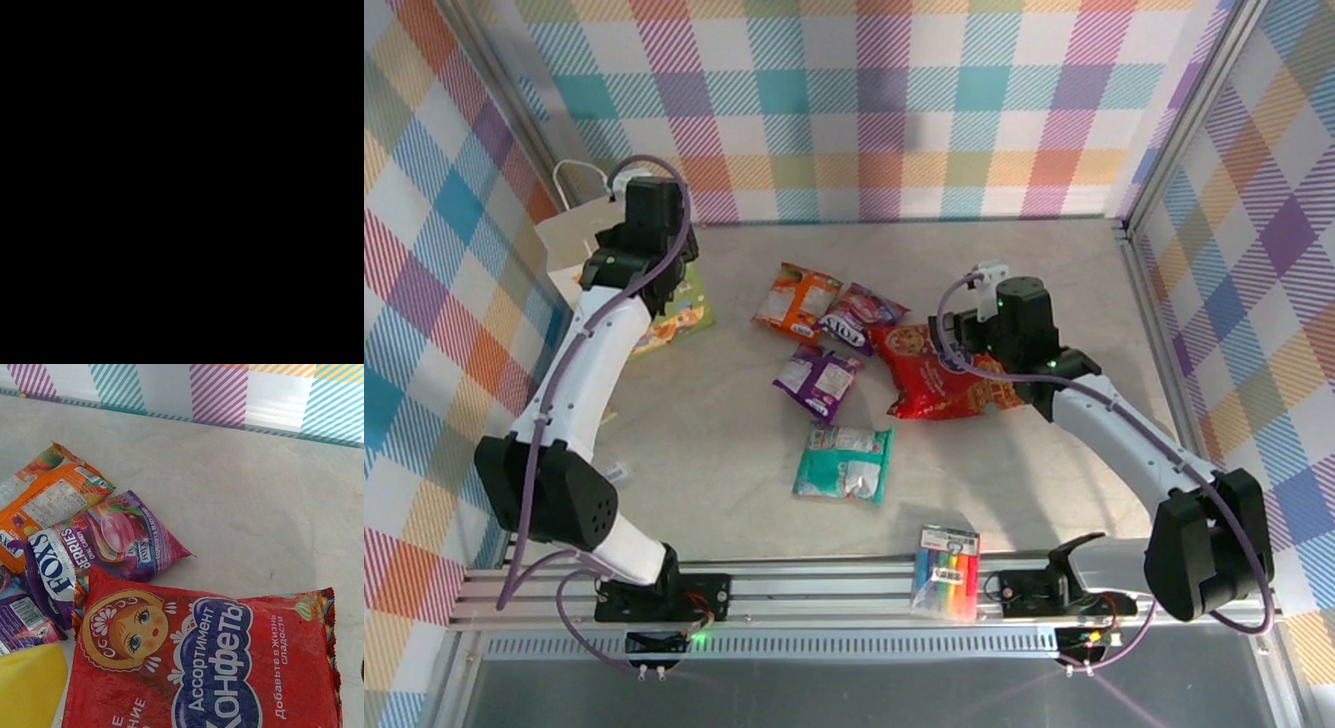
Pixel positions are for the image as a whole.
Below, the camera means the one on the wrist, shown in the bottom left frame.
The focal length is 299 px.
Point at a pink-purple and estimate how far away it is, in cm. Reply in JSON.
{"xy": [115, 534], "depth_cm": 32.1}
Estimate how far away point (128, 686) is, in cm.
20.7
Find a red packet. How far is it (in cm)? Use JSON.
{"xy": [205, 660], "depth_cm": 22.0}
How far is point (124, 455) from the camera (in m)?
0.439
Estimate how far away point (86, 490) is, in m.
0.367
